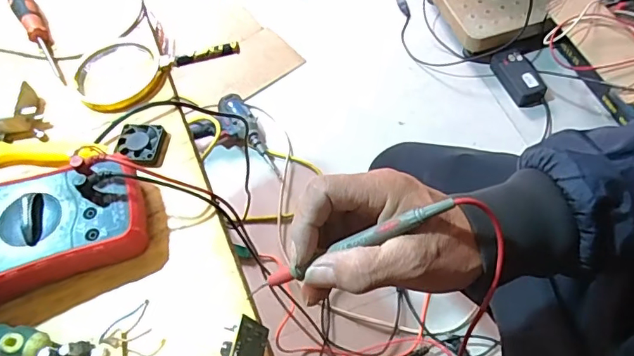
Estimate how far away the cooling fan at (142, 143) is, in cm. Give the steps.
Edges: (116, 145), (168, 145)
Physical span ~ 5.0 cm
Apparent span = 168 - 116 = 52 px
Focal length ~ 480 px
Depth = focal length * physical span / apparent span = 480 * 5.0 / 52 = 46.2 cm
